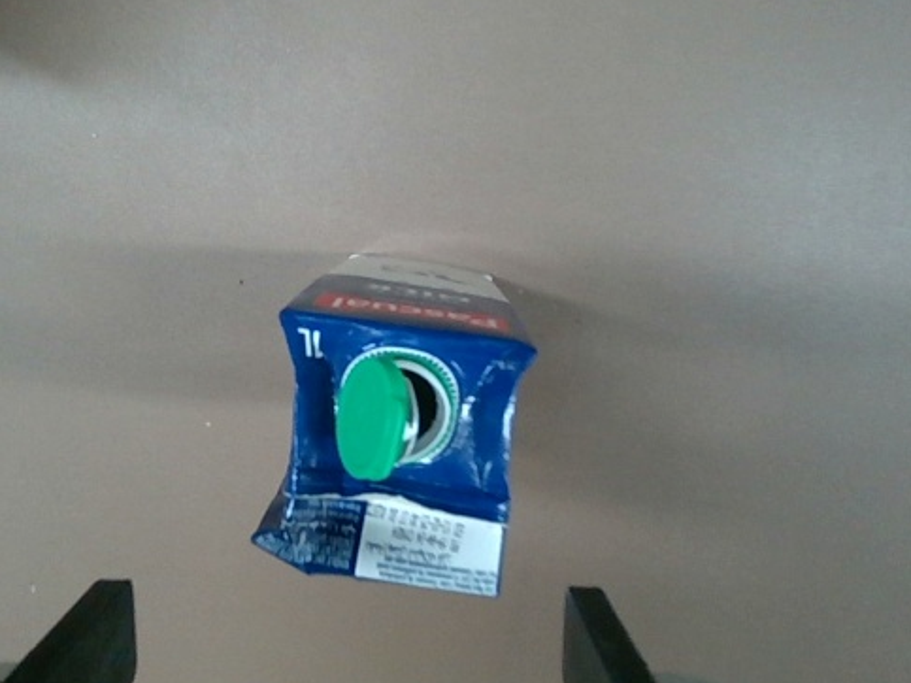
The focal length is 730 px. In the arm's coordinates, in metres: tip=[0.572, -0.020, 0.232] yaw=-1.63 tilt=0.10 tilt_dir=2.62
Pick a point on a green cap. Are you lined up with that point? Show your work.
Green cap: at (376, 389)
Going straight down, the gripper lands at: (362, 563)
Offset right in the picture ≈ 0.006 m
Offset up in the picture ≈ 0.049 m
Picture right, in the arm's axes = (cos(yaw), sin(yaw)) = (cos(-1.63), sin(-1.63)) = (-0.059, -0.998)
Picture up, in the arm's axes = (-sin(yaw), cos(yaw)) = (0.998, -0.059)
Move = offset right × picture right + offset up × picture up = 0.006 × (-0.059, -0.998) + 0.049 × (0.998, -0.059) = (0.049, -0.009) m
Goal = tip + move = (0.572, -0.020) + (0.049, -0.009) = (0.621, -0.029) m
Length of the move = √(0.049² + (-0.009)²) = 0.050 m
Lined up (within 0.02 m)? 0.050 ≥ 0.02, so no
